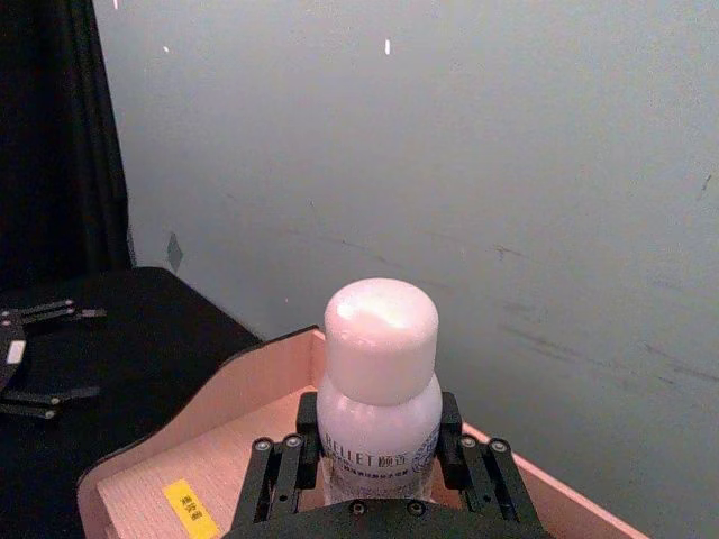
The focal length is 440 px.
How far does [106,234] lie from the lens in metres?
0.904

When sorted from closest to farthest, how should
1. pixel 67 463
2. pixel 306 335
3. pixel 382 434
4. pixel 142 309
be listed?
pixel 382 434 < pixel 306 335 < pixel 67 463 < pixel 142 309

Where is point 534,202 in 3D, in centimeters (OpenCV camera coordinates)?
(12.2, -4.6, 30.2)

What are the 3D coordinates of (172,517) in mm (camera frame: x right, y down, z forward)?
(-109, 147, 259)

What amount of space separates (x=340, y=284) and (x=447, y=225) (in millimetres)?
157

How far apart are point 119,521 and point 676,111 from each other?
0.387m

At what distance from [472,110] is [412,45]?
7.5cm

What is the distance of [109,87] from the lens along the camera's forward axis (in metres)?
0.836

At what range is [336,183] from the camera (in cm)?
44.2

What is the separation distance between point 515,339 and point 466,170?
135 mm

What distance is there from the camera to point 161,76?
2.200 feet

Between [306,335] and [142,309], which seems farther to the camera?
[142,309]

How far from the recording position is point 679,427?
26.9 centimetres

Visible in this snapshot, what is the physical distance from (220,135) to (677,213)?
515 millimetres

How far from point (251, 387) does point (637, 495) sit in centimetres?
28.3

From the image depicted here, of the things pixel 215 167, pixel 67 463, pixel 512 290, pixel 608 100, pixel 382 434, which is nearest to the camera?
pixel 382 434

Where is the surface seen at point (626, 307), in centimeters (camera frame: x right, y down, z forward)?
(16.9, 2.4, 27.5)

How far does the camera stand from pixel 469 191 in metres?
0.336

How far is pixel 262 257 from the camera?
57.9 centimetres

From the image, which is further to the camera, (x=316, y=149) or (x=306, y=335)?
(x=316, y=149)

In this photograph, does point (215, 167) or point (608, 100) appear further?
point (215, 167)

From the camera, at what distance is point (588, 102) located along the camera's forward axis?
0.864 ft

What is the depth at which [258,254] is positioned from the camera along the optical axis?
58.3 cm
